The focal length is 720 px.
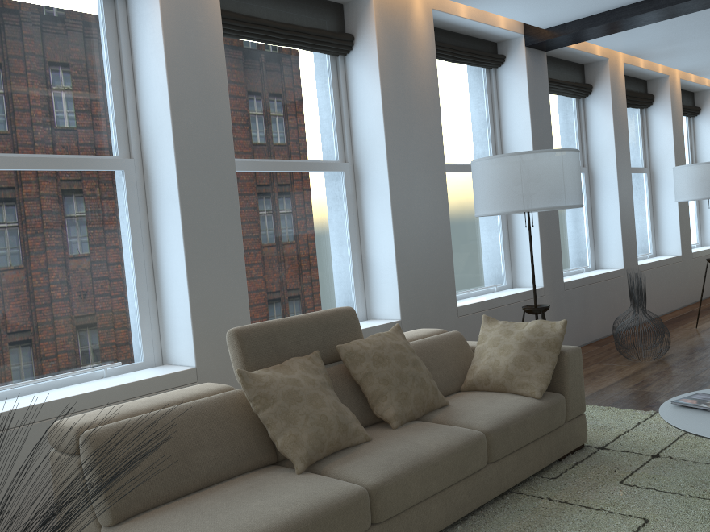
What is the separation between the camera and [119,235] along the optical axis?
3.92 meters

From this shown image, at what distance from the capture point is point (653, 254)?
9.45 m

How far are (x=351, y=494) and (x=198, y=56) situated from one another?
253cm

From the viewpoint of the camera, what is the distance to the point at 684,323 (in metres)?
8.00

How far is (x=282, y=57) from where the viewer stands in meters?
4.89

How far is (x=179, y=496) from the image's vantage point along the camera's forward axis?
2.67m

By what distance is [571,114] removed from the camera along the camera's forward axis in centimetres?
799

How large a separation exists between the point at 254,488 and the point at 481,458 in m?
1.07

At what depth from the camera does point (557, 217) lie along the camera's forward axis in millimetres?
6889

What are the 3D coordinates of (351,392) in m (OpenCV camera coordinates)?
(-0.02, 0.61, 3.43)

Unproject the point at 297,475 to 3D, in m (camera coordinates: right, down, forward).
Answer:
(-0.23, 0.82, 2.80)

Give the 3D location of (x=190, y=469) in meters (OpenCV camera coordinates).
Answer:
(-0.63, 0.77, 2.72)

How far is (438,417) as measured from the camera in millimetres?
3489

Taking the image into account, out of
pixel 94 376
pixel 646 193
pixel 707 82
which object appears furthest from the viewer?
pixel 707 82

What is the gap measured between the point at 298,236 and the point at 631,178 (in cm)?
493

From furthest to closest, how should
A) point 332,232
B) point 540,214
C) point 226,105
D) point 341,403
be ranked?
point 540,214, point 332,232, point 226,105, point 341,403

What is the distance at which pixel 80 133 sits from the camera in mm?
3815

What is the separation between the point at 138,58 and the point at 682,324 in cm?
652

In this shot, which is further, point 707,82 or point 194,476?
point 707,82

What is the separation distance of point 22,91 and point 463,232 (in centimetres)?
382

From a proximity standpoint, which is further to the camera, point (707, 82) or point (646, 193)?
point (707, 82)

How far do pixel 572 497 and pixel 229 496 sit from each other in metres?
1.62

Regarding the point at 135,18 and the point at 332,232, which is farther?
the point at 332,232
